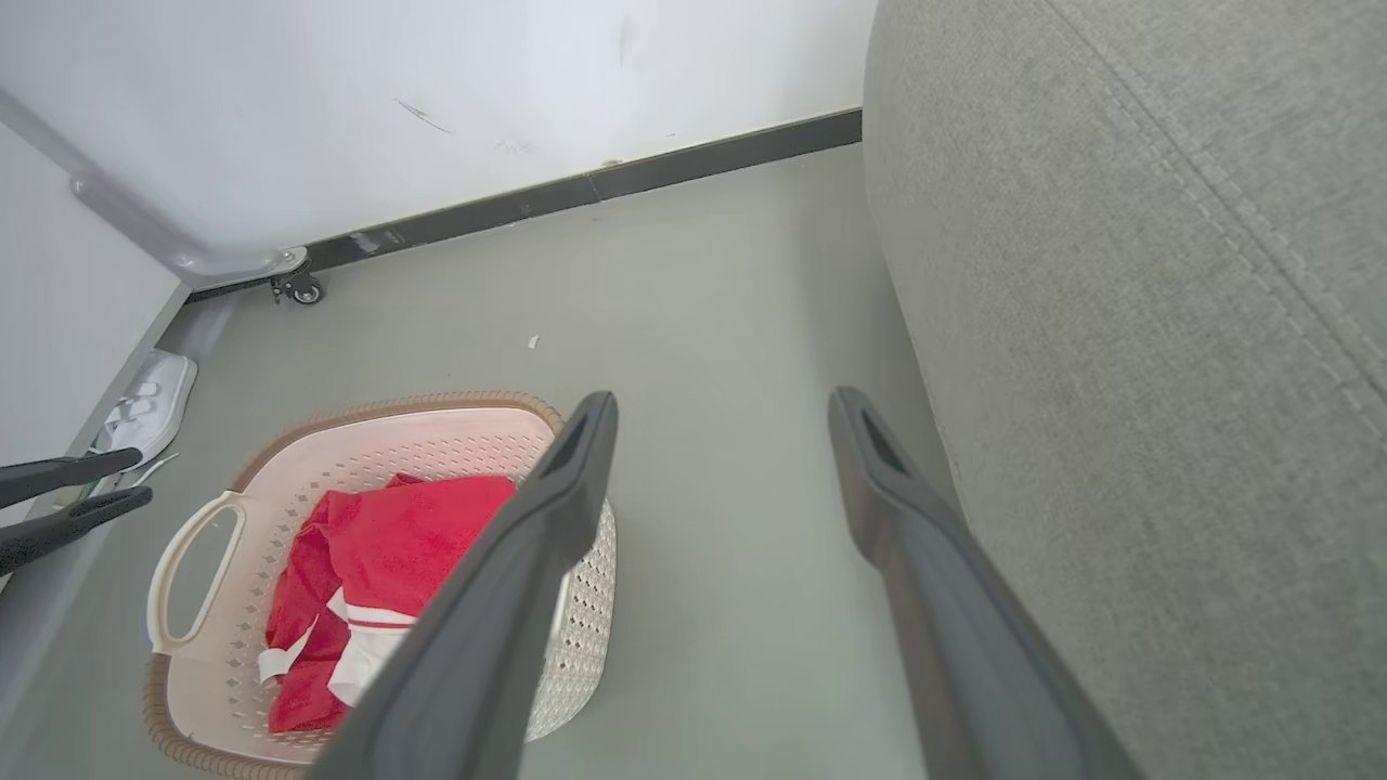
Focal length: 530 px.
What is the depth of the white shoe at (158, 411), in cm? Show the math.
Physical size ≈ 7.1 cm
Endpoints: (128, 391), (179, 425)
Size in pixels = sqrt((179 - 128)^2 + (425 - 391)^2) = 61 px
Distance from the camera = focal length * physical size / size in pixels = 530 * 7.1 / 61 = 61.7 cm
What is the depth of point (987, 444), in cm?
23.0
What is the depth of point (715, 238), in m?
0.630
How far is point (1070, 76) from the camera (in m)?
0.167
